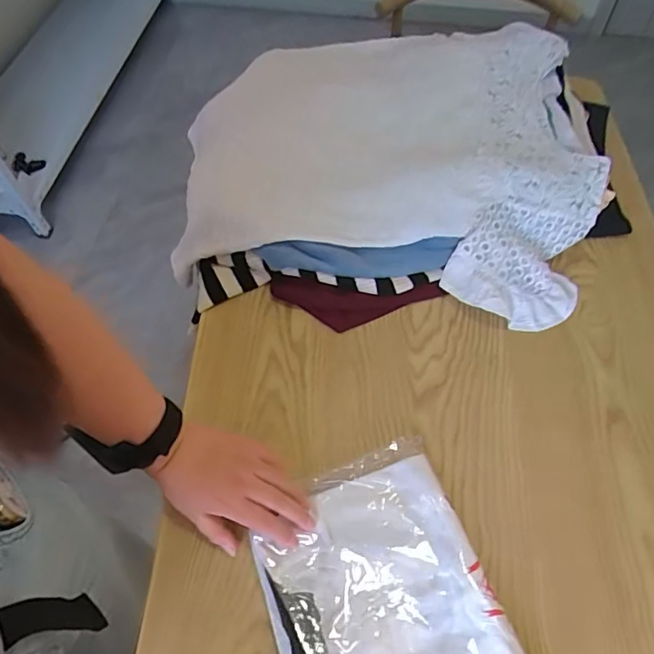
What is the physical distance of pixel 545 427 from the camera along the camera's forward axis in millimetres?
536

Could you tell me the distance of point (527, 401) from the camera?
21.81 inches

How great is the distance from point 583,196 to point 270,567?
1.859ft

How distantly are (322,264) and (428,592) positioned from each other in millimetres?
359

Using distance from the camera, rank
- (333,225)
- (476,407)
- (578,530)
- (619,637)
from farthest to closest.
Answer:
(333,225) → (476,407) → (578,530) → (619,637)

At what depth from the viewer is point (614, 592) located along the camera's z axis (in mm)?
455

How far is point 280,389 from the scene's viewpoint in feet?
1.840

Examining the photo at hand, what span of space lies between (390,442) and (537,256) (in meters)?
0.303

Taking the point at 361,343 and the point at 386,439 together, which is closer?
the point at 386,439

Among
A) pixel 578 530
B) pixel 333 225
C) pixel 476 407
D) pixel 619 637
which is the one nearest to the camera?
pixel 619 637

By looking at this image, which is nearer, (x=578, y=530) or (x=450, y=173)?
(x=578, y=530)

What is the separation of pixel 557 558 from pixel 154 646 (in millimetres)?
368

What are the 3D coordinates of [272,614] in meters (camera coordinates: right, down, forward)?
(-0.047, 0.247, 0.439)

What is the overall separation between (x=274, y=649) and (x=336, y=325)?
331 millimetres

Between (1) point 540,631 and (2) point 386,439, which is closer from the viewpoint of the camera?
(1) point 540,631

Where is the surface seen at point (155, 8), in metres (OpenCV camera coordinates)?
(-0.655, -1.218, 1.956)

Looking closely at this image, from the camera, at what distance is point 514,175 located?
25.47 inches

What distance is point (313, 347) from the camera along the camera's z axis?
1.973 feet

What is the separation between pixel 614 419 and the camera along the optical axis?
548 millimetres

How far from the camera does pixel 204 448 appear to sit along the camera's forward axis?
464 millimetres

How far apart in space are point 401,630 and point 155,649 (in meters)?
0.215

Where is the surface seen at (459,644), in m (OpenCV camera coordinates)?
(0.109, 0.261, 0.421)

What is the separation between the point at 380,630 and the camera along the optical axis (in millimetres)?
431
